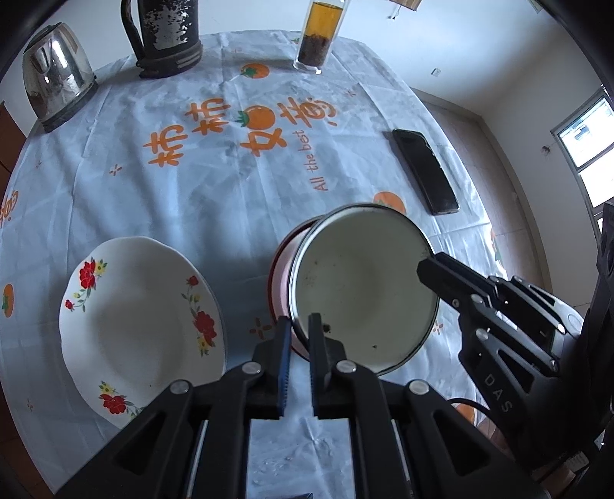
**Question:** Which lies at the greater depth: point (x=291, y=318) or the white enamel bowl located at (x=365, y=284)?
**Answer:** The white enamel bowl located at (x=365, y=284)

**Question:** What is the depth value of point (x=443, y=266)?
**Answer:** Around 13.0 centimeters

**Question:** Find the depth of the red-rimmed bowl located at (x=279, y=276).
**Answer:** Around 16.4 centimeters

